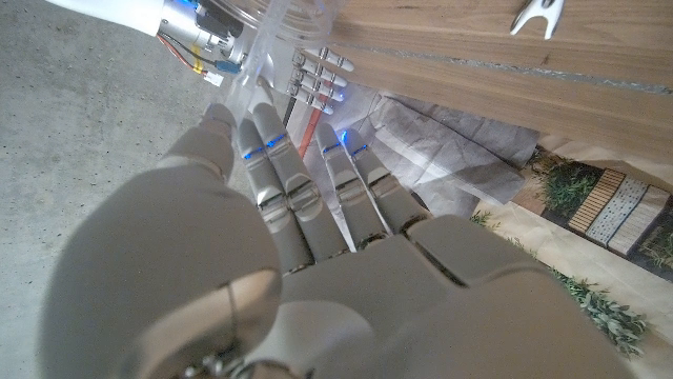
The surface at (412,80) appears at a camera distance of 533 millimeters.
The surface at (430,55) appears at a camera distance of 390 millimeters.
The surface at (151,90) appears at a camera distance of 624 millimeters.
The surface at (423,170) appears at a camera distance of 663 millimeters.
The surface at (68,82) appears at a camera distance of 511 millimeters.
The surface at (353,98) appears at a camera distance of 786 millimeters.
